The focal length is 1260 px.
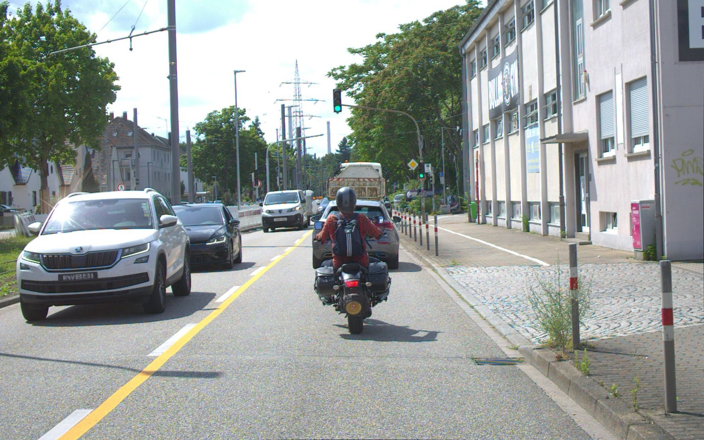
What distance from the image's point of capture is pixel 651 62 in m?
25.2

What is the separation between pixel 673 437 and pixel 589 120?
25.7m

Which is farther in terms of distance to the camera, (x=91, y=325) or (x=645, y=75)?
(x=645, y=75)

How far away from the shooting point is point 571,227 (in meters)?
35.9

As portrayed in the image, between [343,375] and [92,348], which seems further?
[92,348]

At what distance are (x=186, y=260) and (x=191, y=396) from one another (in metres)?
8.37

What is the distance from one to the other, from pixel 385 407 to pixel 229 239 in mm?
17420

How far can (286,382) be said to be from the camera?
34.2ft

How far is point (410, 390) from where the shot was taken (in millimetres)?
10142

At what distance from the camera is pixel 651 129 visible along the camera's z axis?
25755 millimetres

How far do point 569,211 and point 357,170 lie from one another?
27970 millimetres

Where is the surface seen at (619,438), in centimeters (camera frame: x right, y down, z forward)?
(175, 144, 815)

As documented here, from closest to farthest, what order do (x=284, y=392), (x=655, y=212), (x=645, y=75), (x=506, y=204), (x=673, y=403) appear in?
(x=673, y=403), (x=284, y=392), (x=655, y=212), (x=645, y=75), (x=506, y=204)

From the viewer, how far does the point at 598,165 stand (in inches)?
1265

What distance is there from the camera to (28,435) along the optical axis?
26.5 feet

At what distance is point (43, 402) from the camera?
950 cm

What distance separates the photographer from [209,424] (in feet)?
27.7

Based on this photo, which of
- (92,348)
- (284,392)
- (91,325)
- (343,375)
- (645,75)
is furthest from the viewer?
(645,75)

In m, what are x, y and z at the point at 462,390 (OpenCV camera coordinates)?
(0.91, 1.39, 10.06)

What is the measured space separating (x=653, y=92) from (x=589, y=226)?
825 cm

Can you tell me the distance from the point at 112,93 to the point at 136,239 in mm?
50976

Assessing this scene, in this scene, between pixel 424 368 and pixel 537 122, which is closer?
pixel 424 368

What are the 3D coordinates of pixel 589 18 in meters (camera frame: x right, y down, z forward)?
(6.29, -5.14, 32.97)
